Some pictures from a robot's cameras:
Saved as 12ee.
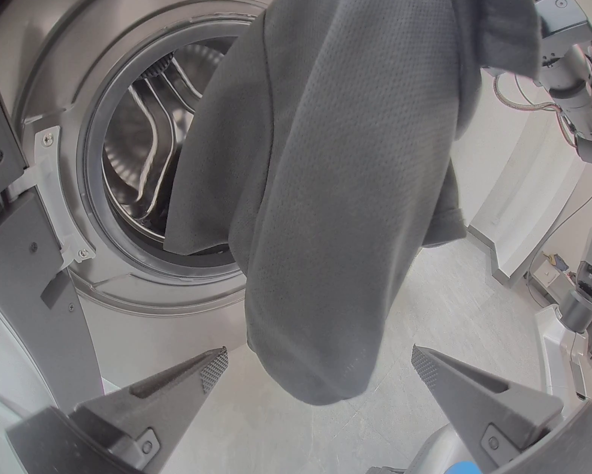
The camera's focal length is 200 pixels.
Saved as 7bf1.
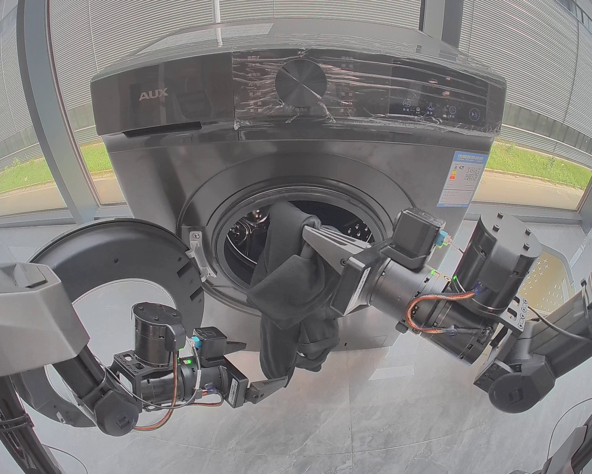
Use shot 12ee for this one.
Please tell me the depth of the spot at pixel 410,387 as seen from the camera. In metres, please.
0.447 m
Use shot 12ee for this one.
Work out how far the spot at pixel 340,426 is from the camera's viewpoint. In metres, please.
0.348 m
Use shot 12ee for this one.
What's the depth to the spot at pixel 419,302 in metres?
0.774 m
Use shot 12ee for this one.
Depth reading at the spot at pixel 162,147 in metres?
0.363 m
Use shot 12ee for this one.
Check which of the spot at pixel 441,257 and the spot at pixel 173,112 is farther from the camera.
The spot at pixel 441,257
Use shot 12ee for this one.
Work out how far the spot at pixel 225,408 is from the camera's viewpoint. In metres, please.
0.345 m
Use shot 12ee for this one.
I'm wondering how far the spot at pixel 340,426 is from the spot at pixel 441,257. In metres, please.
1.304 m
